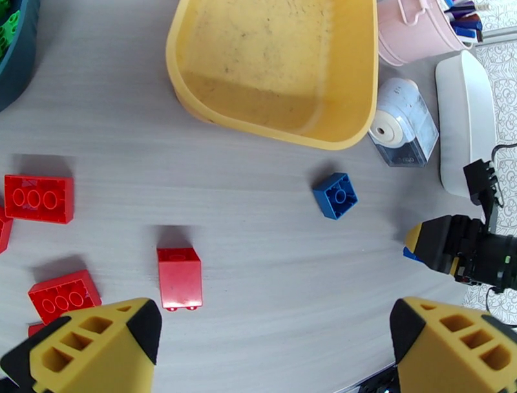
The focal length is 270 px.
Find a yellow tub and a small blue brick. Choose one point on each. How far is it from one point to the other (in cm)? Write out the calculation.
Yellow tub: pixel (284, 70), depth ≈ 23.2 cm
Small blue brick: pixel (335, 194), depth ≈ 24.7 cm
Difference in the image plane ≈ 12.3 cm
Depth difference = 24.7 - 23.2 = 1.5 cm
Total distance = √(difference in the image plane² + depth difference²) = √(12.3² + 1.5²) = 12.4 cm
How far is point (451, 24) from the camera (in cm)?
18.8
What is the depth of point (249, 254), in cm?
23.6
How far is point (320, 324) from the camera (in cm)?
28.1
